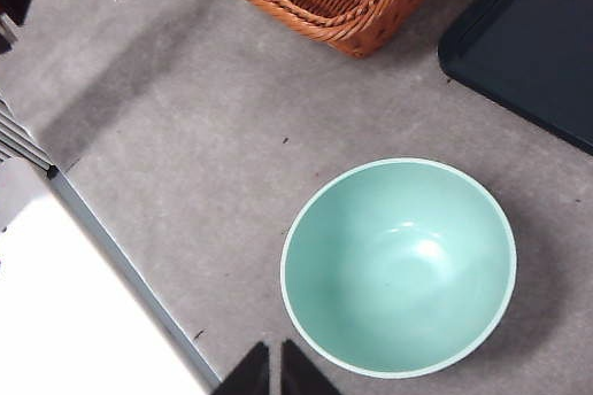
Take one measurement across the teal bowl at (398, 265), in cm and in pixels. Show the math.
Physical size ≈ 12.2 cm
Edge pixels: (280, 268), (515, 268)
Size in the image = 515 - 280 = 235 px
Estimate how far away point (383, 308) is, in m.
0.318
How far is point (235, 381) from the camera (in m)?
0.099
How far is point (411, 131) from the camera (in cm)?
35.7
